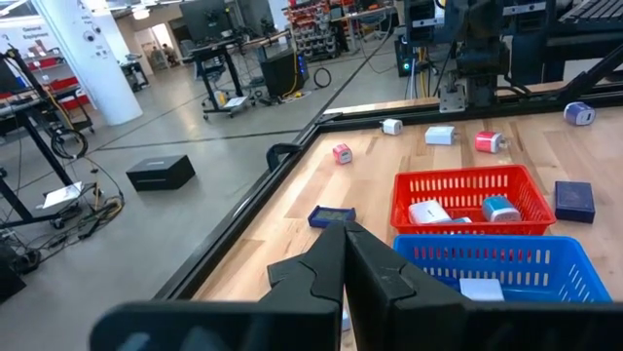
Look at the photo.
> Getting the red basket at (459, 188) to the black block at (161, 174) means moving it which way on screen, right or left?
left
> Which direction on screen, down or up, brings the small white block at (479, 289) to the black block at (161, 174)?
up
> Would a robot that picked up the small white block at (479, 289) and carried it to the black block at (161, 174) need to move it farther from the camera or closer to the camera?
farther
